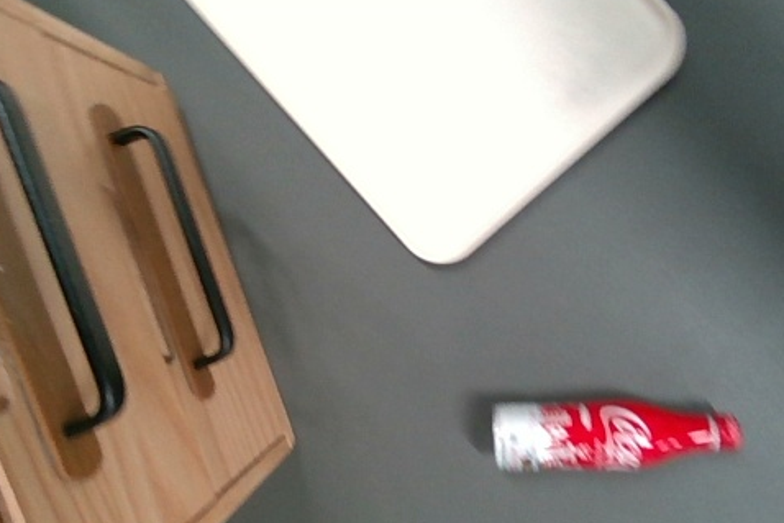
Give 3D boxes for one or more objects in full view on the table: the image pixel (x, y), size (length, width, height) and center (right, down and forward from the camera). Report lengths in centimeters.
red coca-cola bottle: [604, 435]; [19.1, 4.9, 4.0]; [17.9, 13.7, 49.4] cm

